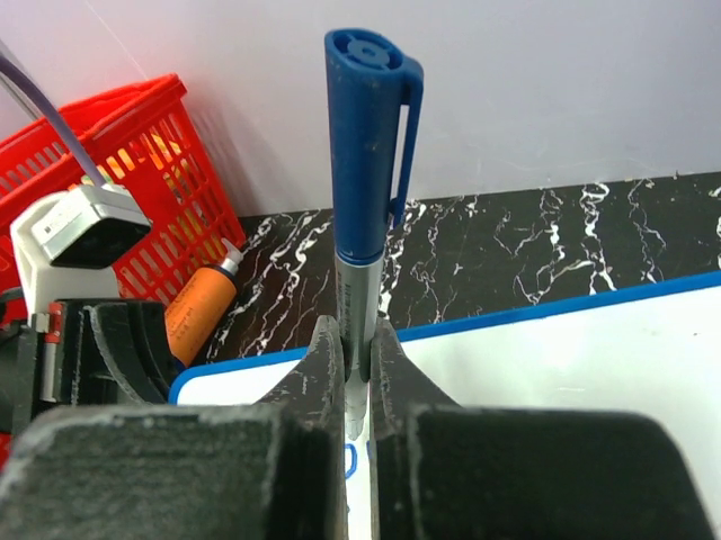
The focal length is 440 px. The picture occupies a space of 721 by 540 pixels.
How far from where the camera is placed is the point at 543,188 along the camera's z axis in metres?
0.507

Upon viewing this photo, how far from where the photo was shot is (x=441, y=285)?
0.455m

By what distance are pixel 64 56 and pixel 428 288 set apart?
1.938 feet

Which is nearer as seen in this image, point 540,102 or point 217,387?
point 217,387

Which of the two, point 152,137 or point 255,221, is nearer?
point 152,137

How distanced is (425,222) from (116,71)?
1.517 ft

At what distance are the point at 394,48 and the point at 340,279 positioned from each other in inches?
1.98

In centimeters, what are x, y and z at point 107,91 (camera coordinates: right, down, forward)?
(-36.0, -25.7, 61.1)

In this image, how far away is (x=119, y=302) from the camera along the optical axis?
246 mm

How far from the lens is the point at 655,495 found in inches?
1.19

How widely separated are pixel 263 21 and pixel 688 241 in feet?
1.551

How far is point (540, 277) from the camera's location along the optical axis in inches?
16.37

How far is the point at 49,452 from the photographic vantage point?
3.2cm

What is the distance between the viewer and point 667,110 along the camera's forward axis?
40.8 cm

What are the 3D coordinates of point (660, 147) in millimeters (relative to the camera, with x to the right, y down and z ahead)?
(294, -126, 434)

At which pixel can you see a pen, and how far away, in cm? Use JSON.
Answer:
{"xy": [366, 147], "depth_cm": 6.9}

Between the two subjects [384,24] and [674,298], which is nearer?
[674,298]

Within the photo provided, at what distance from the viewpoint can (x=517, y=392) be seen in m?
0.190
